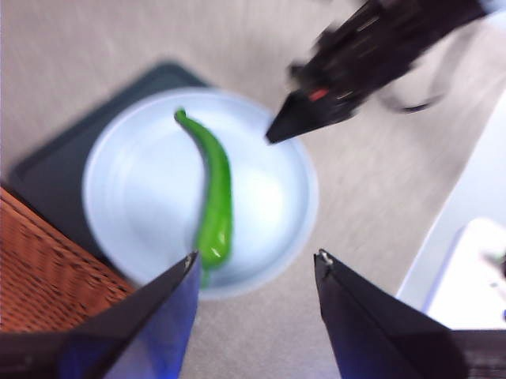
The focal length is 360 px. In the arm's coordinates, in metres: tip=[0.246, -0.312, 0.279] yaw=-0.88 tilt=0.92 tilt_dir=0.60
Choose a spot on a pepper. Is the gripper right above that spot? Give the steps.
Pepper: pixel (211, 204)
Where the gripper would land: (228, 365)
Gap right in the picture: about -0.026 m
Gap up in the picture: about 0.129 m
Picture right, in the arm's axes = (cos(yaw), sin(yaw)) = (cos(-0.88), sin(-0.88)) = (0.637, -0.771)
Picture up, in the arm's axes = (-sin(yaw), cos(yaw)) = (0.771, 0.637)
Move = gap right * picture right + gap up * picture up = -0.026 * (0.637, -0.771) + 0.129 * (0.771, 0.637) = (0.083, 0.102) m
Goal = tip + move = (0.246, -0.312) + (0.083, 0.102) = (0.329, -0.210) m
Length of the move = sqrt(0.083^2 + 0.102^2) = 0.132 m
Lined up (within 0.02 m)? 0.132 >= 0.02, so no
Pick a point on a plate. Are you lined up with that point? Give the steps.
Plate: pixel (269, 205)
Where the gripper would land: (228, 365)
Gap right in the picture: about 0.039 m
Gap up in the picture: about 0.166 m
Picture right, in the arm's axes = (cos(yaw), sin(yaw)) = (cos(-0.88), sin(-0.88)) = (0.637, -0.771)
Picture up, in the arm's axes = (-sin(yaw), cos(yaw)) = (0.771, 0.637)
Move = gap right * picture right + gap up * picture up = 0.039 * (0.637, -0.771) + 0.166 * (0.771, 0.637) = (0.153, 0.076) m
Goal = tip + move = (0.246, -0.312) + (0.153, 0.076) = (0.399, -0.236) m
Length of the move = sqrt(0.153^2 + 0.076^2) = 0.171 m
Lined up (within 0.02 m)? 0.171 >= 0.02, so no
